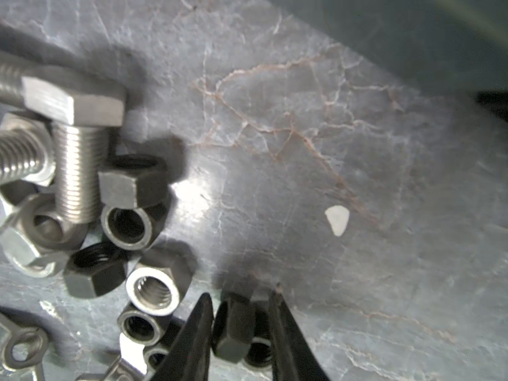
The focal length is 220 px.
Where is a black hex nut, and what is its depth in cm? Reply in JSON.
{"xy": [95, 270], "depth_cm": 8.2}
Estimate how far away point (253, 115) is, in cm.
7.6
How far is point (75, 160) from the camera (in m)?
0.07
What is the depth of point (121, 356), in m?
0.12
